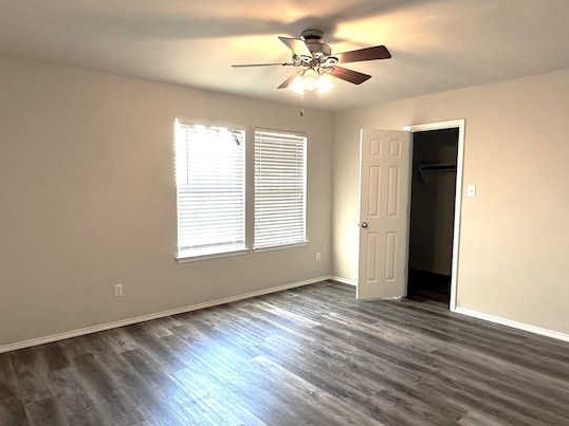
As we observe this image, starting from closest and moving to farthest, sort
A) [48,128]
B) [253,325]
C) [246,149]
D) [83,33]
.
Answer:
[83,33], [48,128], [253,325], [246,149]

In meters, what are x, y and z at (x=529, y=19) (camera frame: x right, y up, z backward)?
(1.59, 1.26, -2.49)

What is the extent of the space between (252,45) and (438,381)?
2937 mm

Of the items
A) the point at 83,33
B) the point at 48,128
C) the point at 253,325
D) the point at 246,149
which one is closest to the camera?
the point at 83,33

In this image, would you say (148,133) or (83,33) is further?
(148,133)

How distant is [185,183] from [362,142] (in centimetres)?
223

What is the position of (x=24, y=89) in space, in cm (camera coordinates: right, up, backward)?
(-226, 108, -313)

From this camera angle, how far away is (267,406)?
2.43m

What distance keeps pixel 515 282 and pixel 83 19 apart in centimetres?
452

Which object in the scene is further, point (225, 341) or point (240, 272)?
point (240, 272)

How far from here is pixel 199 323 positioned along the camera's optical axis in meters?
3.85

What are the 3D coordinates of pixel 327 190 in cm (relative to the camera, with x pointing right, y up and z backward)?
(64, 33, -563)

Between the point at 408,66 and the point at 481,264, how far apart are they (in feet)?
7.61

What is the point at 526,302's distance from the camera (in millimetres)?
3873

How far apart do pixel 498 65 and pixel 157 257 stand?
3823 mm

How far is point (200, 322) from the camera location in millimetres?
3881

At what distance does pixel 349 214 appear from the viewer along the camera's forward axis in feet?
18.0

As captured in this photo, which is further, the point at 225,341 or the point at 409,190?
the point at 409,190

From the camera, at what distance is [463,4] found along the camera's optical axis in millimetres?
2298

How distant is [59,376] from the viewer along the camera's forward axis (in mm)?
2735

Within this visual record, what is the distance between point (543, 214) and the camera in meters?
3.74

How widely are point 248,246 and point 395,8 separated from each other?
3.17 metres

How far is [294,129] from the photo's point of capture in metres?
5.15
